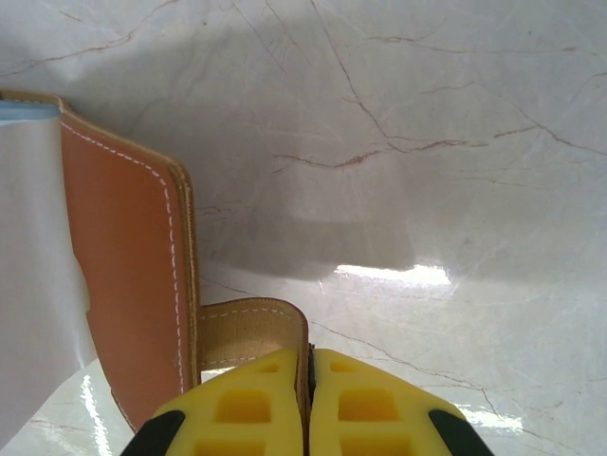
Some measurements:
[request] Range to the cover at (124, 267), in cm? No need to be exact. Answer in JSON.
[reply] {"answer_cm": 10}
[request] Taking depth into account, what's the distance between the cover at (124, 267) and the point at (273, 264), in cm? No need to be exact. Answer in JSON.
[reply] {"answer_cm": 5}
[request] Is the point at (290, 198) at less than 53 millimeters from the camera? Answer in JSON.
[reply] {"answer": false}
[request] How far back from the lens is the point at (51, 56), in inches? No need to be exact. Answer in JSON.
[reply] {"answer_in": 4}
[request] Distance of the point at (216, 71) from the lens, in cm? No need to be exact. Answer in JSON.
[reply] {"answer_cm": 10}
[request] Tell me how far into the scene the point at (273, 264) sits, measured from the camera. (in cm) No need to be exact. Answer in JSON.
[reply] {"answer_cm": 12}
